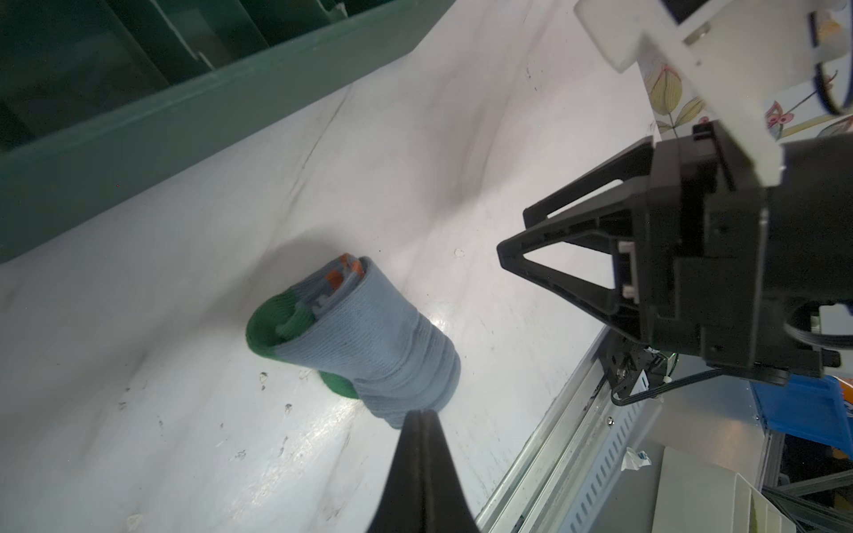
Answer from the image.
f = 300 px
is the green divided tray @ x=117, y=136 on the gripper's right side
No
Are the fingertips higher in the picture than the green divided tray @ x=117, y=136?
No
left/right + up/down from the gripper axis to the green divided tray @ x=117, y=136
Left: 8.9 cm, then up: 7.9 cm
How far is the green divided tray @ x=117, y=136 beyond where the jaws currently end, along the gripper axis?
3.3 cm
